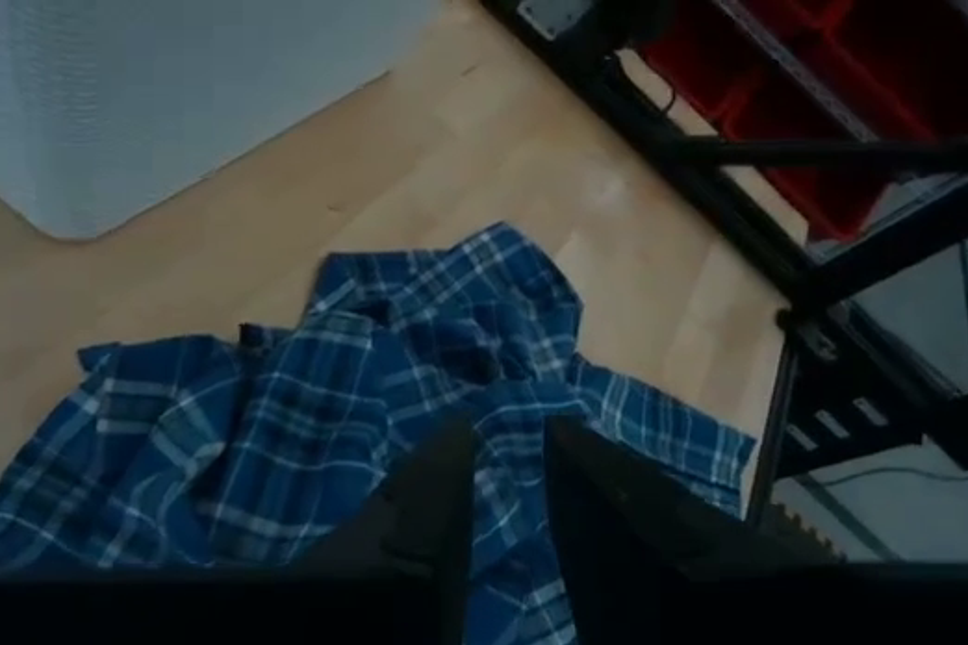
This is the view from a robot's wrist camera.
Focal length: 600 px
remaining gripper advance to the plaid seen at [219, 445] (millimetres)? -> 120 mm.
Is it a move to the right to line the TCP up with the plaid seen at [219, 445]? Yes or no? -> No.
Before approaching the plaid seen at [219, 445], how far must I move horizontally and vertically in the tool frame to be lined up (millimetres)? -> 108 mm to the left, 70 mm down.
